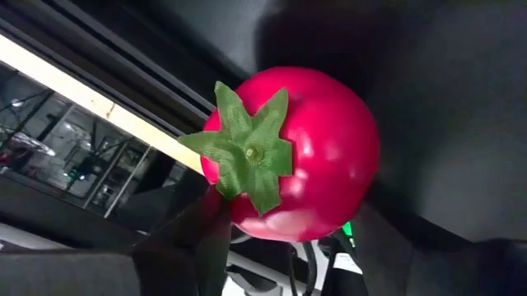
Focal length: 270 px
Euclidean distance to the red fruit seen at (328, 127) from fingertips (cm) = 4.0
